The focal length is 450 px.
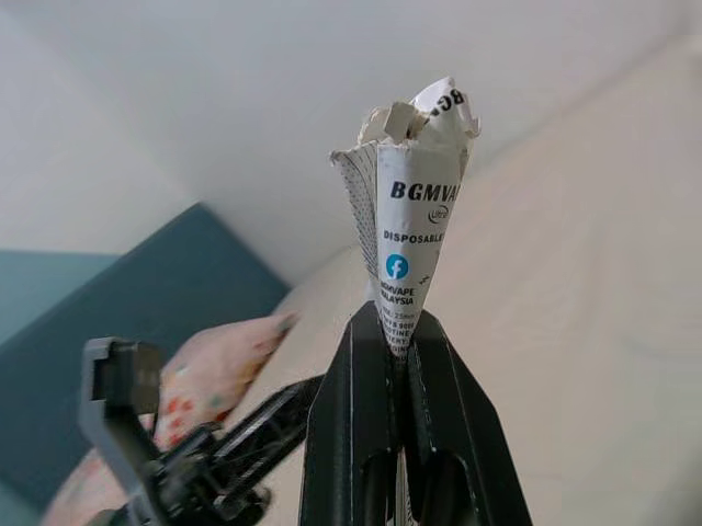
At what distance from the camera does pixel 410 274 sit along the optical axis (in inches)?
2.89

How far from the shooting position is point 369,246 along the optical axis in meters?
0.08

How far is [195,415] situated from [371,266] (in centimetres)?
85.0

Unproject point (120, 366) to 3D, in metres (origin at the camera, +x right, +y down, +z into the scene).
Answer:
(-0.118, 0.056, 0.229)

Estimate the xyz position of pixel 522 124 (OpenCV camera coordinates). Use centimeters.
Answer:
(32.1, -24.7, 82.2)

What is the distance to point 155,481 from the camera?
19.5 centimetres

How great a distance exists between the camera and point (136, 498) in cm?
19.7

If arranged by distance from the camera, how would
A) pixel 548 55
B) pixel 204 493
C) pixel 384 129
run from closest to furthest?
pixel 384 129, pixel 204 493, pixel 548 55

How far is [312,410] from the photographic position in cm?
7.3

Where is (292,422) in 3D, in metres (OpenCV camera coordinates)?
(-0.025, 0.073, 0.196)

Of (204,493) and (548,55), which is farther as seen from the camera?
(548,55)

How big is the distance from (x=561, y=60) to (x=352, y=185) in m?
0.85

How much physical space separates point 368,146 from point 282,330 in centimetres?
89.9

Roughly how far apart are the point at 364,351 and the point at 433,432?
0.059ft

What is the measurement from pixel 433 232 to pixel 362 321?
0.02 meters

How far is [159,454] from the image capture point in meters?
0.22

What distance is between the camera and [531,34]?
76.1 cm

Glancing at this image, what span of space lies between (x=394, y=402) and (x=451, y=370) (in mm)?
12

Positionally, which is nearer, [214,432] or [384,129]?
[384,129]

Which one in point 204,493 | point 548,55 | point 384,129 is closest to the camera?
point 384,129

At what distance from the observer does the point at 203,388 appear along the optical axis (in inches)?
33.40

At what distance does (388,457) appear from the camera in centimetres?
6.4

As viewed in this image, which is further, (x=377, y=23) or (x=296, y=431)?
(x=377, y=23)
